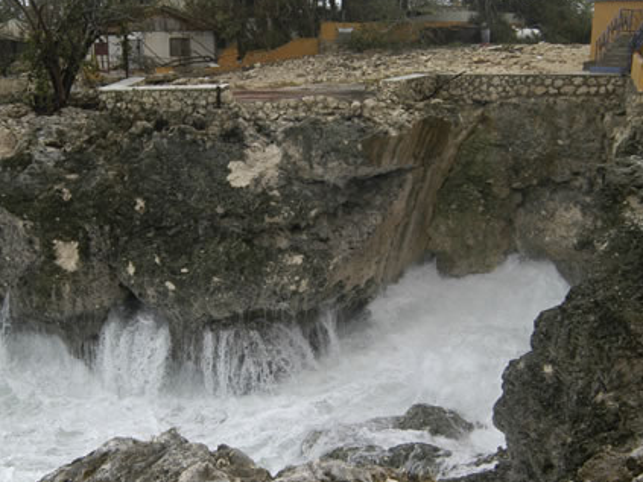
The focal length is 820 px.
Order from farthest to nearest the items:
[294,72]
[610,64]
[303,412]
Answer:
[294,72], [610,64], [303,412]

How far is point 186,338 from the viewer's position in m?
14.3

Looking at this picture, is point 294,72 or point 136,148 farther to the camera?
point 294,72

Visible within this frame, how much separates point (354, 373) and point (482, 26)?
44.5ft

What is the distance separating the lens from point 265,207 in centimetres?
1420

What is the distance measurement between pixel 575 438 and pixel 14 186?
10.9m

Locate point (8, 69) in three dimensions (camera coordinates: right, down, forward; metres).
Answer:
(-8.44, -4.63, 21.73)

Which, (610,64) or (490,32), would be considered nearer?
(610,64)

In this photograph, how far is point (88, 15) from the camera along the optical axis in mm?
17113

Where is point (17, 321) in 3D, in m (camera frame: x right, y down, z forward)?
(-5.67, 1.50, 14.94)

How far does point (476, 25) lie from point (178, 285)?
14641 millimetres

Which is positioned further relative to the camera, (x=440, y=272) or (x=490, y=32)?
(x=490, y=32)

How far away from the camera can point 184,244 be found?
14.2 metres

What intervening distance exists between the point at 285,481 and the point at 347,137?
8630 mm

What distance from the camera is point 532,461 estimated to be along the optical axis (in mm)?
8791

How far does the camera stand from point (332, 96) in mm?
15467

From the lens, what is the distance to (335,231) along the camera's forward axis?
1463 cm

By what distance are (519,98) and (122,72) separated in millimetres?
10781

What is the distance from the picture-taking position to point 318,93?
16.1m

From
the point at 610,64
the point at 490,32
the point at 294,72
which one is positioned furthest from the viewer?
the point at 490,32

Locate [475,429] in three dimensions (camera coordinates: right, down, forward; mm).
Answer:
(2290, 2821, 12304)

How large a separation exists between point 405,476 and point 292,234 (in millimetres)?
7775

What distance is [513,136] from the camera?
16.2 m
